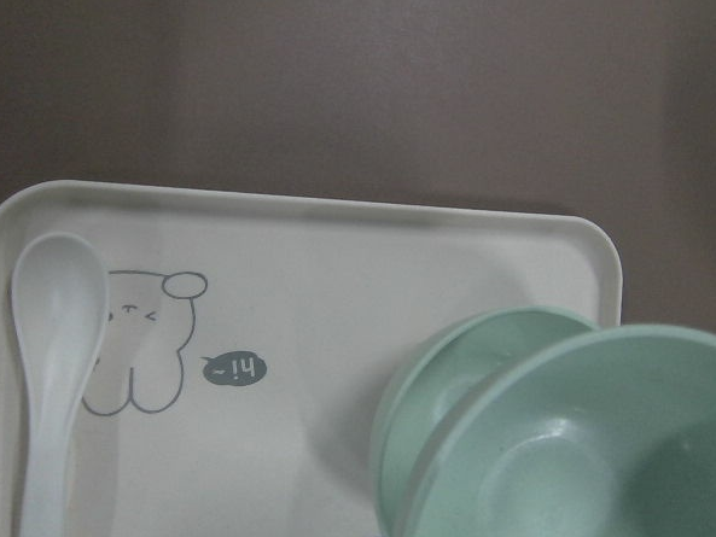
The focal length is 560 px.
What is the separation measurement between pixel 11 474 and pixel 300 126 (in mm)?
194

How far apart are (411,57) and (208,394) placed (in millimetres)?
190

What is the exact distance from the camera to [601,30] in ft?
1.030

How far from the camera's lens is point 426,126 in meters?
0.284

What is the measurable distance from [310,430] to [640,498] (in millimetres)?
141

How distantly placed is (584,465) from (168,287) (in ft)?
0.601

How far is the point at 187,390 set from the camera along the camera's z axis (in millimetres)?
251

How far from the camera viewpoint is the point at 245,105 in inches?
10.15

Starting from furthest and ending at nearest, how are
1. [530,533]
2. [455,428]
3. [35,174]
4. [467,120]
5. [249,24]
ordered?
[467,120] > [249,24] > [35,174] > [530,533] > [455,428]

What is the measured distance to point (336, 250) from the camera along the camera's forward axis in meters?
0.270

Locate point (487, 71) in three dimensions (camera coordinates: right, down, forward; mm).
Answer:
(67, -103, 294)

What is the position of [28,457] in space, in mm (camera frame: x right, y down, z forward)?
(-135, 78, 228)

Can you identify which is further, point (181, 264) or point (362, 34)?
point (362, 34)

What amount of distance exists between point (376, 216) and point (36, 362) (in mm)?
159

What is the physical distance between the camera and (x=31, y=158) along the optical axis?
0.763 ft

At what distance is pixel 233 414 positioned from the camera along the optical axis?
0.844ft

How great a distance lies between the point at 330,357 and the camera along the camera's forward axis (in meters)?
0.270

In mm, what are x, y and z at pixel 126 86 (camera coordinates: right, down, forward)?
(-100, -79, 243)

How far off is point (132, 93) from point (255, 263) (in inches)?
3.58

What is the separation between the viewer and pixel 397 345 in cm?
28.0

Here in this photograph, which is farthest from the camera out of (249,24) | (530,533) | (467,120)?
(467,120)

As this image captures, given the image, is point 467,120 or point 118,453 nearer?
point 118,453
